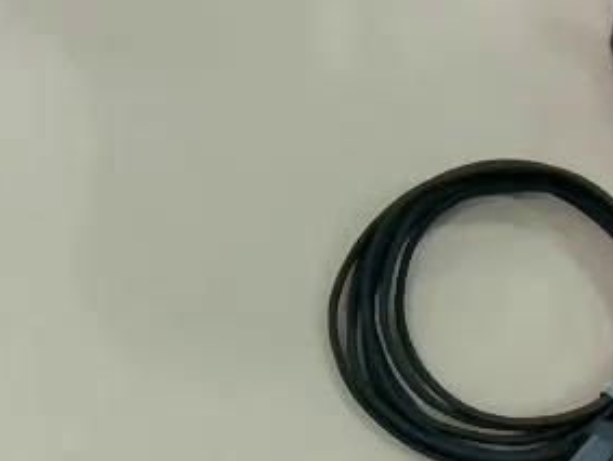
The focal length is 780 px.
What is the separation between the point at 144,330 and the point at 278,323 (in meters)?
0.06

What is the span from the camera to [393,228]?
35.7 cm

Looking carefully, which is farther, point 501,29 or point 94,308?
point 501,29

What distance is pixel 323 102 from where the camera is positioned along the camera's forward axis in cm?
39.7

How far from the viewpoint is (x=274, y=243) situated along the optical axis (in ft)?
1.22

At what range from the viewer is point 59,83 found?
411 millimetres

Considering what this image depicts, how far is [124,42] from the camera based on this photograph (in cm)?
41.9

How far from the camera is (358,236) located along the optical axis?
36.0cm

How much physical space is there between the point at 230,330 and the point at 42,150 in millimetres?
143

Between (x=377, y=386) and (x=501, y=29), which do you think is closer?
(x=377, y=386)

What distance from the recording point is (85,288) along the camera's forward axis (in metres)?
0.37

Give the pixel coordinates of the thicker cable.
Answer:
(356, 323)

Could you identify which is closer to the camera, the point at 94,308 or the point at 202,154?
the point at 94,308

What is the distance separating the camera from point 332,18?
0.42 meters

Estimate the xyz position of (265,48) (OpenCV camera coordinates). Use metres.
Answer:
(-0.021, -0.097, 0.412)

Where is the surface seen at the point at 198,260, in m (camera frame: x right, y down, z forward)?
(-0.051, 0.014, 0.370)

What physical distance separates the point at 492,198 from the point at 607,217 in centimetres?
5.7

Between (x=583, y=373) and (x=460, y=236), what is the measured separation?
0.09 metres
